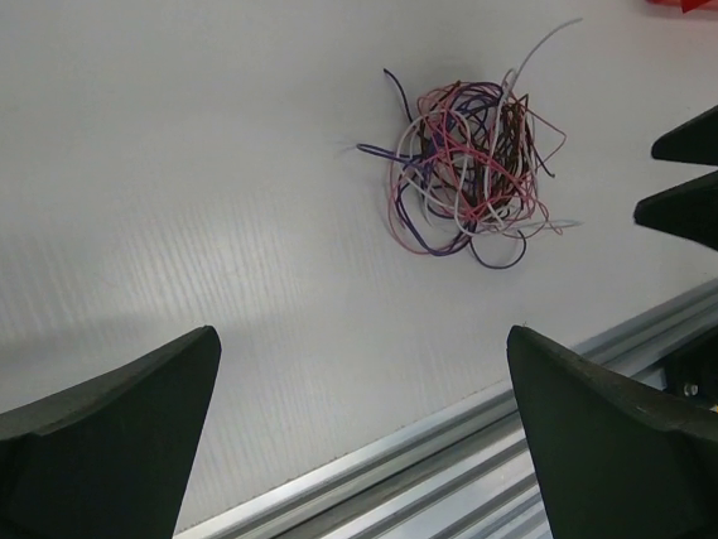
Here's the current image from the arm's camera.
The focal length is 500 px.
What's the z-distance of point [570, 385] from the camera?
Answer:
about 102 mm
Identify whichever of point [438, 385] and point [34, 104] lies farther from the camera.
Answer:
point [438, 385]
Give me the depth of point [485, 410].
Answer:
about 356 mm
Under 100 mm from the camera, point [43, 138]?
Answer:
no
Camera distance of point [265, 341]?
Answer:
about 278 mm
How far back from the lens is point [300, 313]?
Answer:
about 288 mm
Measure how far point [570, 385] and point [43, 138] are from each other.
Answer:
about 244 mm
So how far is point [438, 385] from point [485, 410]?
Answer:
about 49 mm
